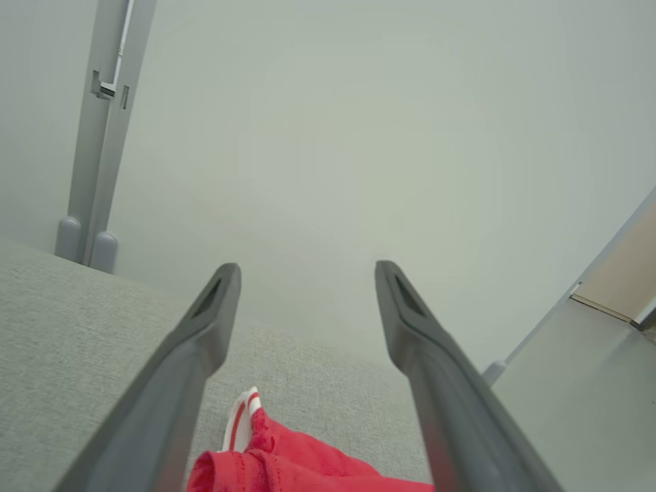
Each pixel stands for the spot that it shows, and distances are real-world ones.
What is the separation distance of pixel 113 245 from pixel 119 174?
139mm

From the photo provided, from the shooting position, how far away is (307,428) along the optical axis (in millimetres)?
281

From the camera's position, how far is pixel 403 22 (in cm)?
51.1

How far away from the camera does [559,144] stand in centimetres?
63.0

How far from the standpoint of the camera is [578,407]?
1440 mm

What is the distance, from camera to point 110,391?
0.721 ft

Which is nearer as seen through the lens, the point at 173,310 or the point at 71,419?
the point at 71,419

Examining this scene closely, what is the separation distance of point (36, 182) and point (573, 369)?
7.252 feet

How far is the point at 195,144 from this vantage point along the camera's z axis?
542 mm

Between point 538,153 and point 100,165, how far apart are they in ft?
2.52

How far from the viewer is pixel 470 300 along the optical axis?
2.488 feet

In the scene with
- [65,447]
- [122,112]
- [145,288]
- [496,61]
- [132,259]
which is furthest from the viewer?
[132,259]

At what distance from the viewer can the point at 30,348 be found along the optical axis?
0.708 ft

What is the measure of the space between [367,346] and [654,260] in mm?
3238

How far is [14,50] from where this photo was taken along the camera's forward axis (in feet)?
1.49

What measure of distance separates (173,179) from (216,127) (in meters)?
0.12

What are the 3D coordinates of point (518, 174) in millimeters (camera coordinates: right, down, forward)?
(347, -130, 645)

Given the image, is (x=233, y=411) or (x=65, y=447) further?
(x=233, y=411)

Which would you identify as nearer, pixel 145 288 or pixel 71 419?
pixel 71 419

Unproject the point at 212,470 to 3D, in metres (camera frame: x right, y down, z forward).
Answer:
(-0.061, 0.120, 0.172)

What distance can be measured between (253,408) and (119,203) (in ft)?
1.68

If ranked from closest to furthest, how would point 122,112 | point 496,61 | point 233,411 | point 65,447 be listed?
1. point 65,447
2. point 233,411
3. point 122,112
4. point 496,61

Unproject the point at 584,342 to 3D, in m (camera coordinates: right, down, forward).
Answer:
(1.570, 0.590, 2.182)
